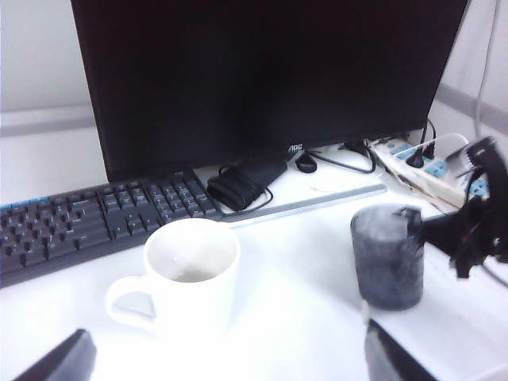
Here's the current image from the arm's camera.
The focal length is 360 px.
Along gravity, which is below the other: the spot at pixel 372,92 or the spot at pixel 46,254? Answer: The spot at pixel 46,254.
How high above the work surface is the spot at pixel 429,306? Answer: 0 mm.
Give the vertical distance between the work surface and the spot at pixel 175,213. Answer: 24 mm.
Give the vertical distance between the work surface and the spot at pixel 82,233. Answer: 23 mm.
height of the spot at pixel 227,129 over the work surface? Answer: 136 mm.
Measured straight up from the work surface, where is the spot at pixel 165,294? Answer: 102 mm.
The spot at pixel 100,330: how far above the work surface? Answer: 0 mm.
